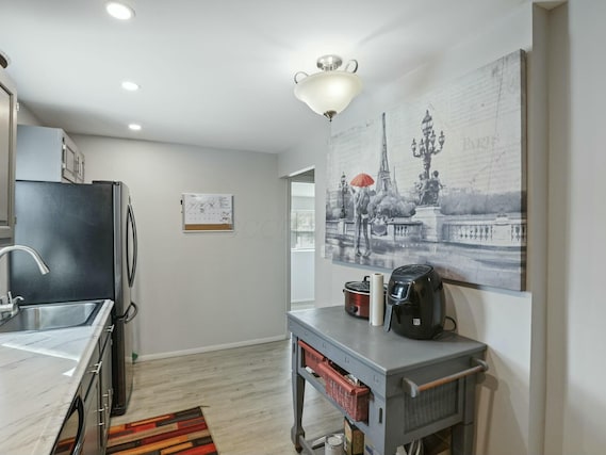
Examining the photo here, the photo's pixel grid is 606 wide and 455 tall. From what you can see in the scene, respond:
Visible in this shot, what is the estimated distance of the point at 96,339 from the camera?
1571 millimetres

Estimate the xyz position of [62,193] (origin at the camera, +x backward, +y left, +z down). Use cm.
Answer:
(-219, 173, -24)

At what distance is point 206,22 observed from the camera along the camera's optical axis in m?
1.42

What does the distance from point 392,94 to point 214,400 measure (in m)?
2.70

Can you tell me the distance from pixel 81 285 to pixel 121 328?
0.44m

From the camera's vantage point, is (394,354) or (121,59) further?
(121,59)

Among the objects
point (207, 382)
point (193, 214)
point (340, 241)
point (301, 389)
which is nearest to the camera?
point (301, 389)

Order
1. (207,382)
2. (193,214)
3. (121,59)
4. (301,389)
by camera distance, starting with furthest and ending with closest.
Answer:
(193,214) → (207,382) → (301,389) → (121,59)

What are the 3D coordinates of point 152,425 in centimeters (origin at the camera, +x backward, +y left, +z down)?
(-225, 110, 144)

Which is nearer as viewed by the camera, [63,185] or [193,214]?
[63,185]

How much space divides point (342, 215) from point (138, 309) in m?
2.45

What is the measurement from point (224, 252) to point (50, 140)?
1.98 meters

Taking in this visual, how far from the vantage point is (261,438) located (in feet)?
7.04

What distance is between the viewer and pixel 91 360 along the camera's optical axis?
56.9 inches

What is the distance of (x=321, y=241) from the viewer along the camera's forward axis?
2993 millimetres

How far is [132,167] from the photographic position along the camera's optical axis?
10.7 feet

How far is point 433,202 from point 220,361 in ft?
9.10

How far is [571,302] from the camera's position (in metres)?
1.35

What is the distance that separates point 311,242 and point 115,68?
160 inches

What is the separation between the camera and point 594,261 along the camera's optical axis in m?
1.27

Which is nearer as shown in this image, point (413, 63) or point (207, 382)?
point (413, 63)

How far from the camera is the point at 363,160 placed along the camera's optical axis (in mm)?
2224

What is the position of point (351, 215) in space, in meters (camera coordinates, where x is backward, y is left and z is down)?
(-2.34, -0.36, -0.09)
